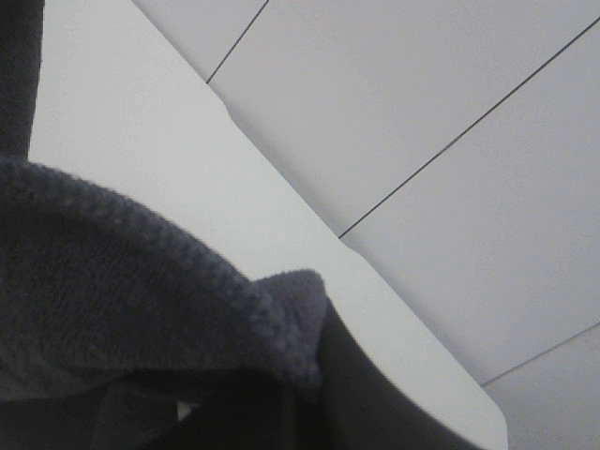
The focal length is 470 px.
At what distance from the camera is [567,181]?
57.5cm

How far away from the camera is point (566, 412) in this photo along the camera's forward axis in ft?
2.324

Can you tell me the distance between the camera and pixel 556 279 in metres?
0.629

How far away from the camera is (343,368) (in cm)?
8.3

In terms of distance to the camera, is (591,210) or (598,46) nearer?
(598,46)

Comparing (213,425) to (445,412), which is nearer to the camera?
(213,425)

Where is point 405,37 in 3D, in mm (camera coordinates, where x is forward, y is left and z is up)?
(574, -128, 208)

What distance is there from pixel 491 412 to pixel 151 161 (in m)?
0.600

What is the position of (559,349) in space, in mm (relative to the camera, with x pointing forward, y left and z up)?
(671, -367, -199)

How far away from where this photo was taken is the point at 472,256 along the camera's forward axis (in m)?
0.657

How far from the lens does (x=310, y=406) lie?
0.253 feet

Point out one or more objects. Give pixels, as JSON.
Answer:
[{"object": "hem", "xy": [187, 272]}]

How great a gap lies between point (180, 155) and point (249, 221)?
0.383 ft

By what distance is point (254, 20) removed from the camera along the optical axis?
643 millimetres

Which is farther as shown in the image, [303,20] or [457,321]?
[457,321]

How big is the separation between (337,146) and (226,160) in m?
0.158

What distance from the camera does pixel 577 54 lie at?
0.519 metres

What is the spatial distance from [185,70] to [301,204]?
0.267 metres
